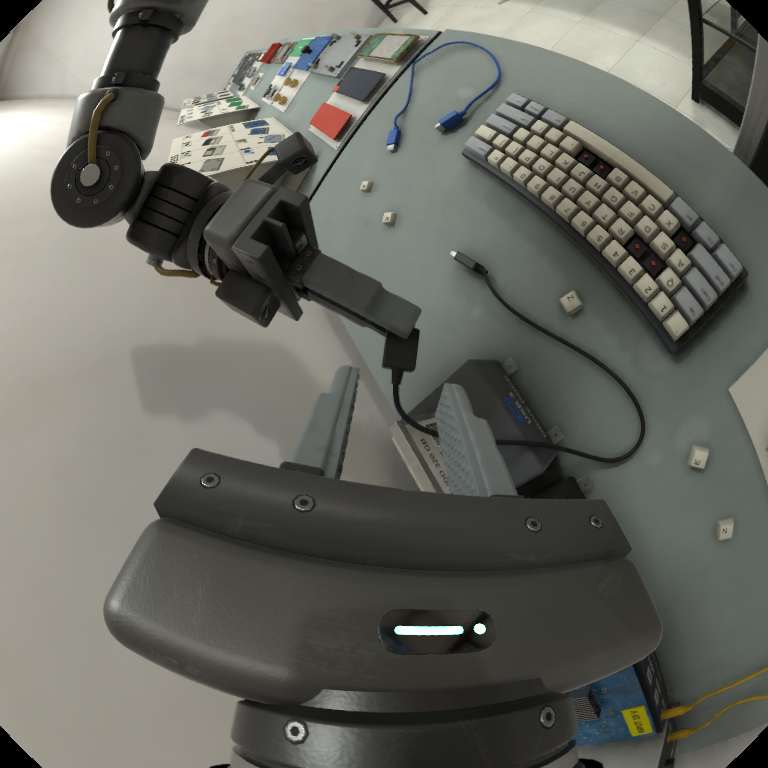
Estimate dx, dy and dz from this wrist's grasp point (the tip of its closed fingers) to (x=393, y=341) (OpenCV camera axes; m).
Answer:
(-0.001, -0.031, 0.038)

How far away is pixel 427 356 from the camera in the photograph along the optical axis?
35.1 cm

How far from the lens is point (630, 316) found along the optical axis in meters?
0.202

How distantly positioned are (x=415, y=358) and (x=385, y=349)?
0.019 metres

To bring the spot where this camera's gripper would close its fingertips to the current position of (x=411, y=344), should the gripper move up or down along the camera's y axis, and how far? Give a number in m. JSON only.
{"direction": "up", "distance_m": 0.029}

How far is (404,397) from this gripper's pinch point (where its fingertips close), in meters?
0.226

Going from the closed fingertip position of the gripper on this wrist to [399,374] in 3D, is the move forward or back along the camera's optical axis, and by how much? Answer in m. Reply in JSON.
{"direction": "forward", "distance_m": 0.039}

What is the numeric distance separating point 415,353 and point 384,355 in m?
0.019

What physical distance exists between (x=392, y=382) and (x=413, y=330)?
3.5 cm

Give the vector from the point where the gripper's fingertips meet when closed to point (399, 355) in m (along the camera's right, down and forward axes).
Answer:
(0.002, -0.022, 0.038)

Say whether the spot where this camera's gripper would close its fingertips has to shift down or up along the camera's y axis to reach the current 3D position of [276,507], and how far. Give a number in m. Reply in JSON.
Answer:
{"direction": "down", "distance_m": 0.020}

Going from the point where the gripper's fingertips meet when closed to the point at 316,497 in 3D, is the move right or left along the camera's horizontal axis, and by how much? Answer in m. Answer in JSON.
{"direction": "left", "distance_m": 0.021}

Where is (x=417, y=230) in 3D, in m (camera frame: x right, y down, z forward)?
(0.041, -0.188, 0.347)

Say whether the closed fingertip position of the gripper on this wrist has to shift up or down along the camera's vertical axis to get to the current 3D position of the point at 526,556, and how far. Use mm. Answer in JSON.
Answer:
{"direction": "down", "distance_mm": 31}

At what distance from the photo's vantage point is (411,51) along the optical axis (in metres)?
0.309

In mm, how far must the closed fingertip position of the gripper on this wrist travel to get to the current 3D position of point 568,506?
100

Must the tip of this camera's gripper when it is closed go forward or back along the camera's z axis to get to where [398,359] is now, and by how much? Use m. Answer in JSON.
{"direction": "forward", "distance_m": 0.038}

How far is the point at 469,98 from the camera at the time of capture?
0.269m

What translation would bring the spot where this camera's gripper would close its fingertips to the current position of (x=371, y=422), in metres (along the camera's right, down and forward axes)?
(-0.024, 0.049, 0.270)

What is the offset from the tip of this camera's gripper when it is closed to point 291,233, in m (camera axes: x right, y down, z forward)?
(-0.063, -0.094, 0.013)
